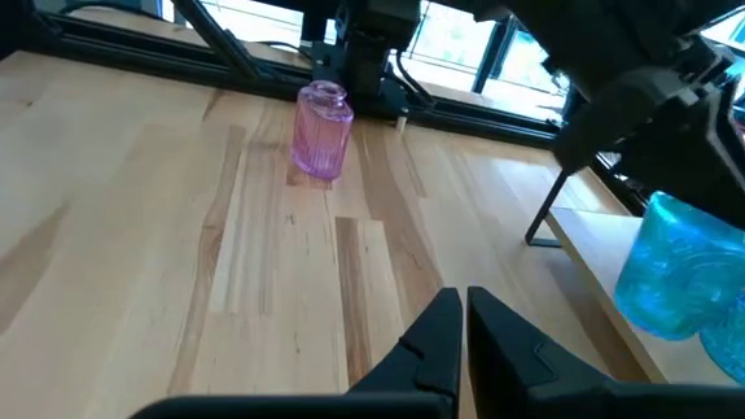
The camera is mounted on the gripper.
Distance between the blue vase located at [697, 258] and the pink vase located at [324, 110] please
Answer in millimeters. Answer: I'd say 320 mm.
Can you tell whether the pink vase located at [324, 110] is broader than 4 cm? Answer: Yes
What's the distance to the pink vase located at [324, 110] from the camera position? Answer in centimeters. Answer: It's about 39.3 cm away.
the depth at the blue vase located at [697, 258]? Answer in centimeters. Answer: The blue vase located at [697, 258] sits about 24.0 cm away.
